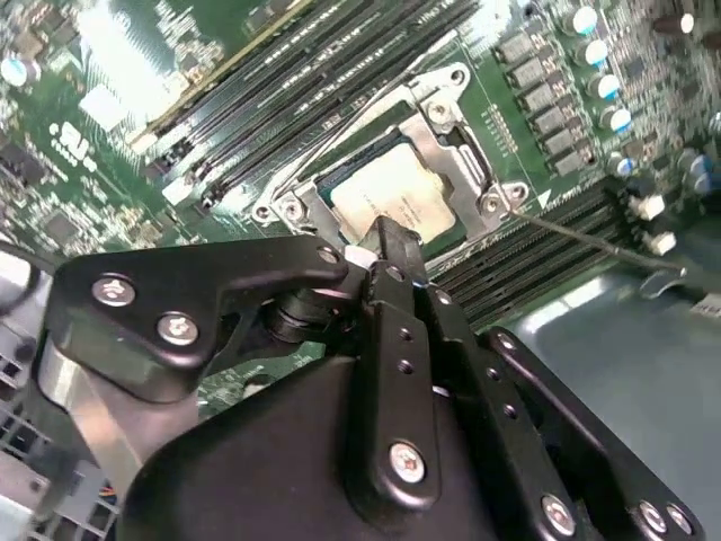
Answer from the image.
How far is the spot at pixel (124, 362) away from the spot at pixel (269, 232), in inches? A rough figure will do. Write numbers in words.

Five inches.

Distance between the spot at pixel (589, 491) and the spot at pixel (443, 320) please
Answer in inches. A rough figure will do. Write numbers in words.

Two inches.

Which is nearer to the camera, would you say: the spot at pixel (436, 94) or the spot at pixel (124, 362)?

The spot at pixel (124, 362).

Estimate how far the spot at pixel (436, 94) lies from the spot at pixel (573, 51) in the physical scene. Answer in inches. A rough figure will do. Write numbers in words.

Two inches.

i need the depth for the spot at pixel (589, 491)
Answer in inches. A rough figure will do. Write numbers in words.

Four inches.

